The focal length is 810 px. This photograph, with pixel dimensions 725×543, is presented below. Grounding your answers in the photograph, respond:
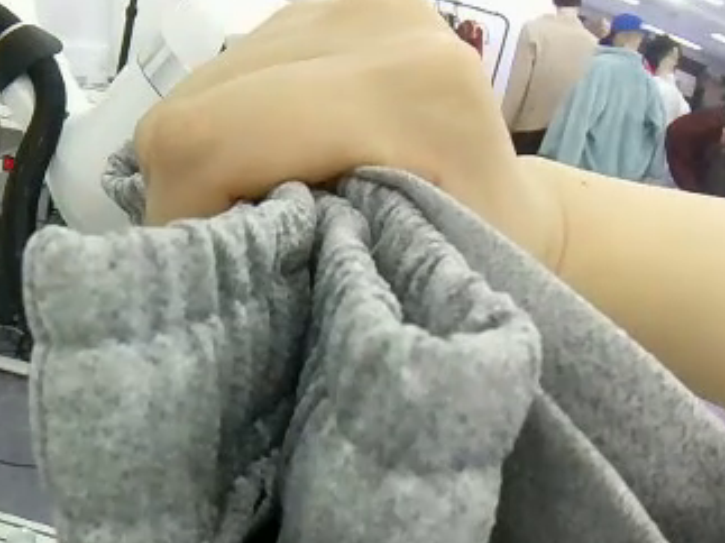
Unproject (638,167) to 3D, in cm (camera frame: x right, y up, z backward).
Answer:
(133.5, 52.0, -376.4)

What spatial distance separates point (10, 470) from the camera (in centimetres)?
200.7

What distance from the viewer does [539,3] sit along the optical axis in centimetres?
416.5

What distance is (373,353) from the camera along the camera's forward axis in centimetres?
6.8

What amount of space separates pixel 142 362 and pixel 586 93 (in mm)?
3846

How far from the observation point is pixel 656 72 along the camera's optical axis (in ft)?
13.101

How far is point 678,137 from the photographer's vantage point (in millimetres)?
3731

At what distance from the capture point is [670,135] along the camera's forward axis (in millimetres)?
3760

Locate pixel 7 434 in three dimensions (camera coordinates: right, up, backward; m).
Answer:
(-1.020, -0.461, -2.155)

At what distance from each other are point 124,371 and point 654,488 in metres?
0.057

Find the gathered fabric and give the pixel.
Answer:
[297, 512]

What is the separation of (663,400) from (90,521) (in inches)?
2.39

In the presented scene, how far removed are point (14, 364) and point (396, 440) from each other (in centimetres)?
268.4

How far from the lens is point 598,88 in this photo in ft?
11.965

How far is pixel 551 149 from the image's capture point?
3791 mm
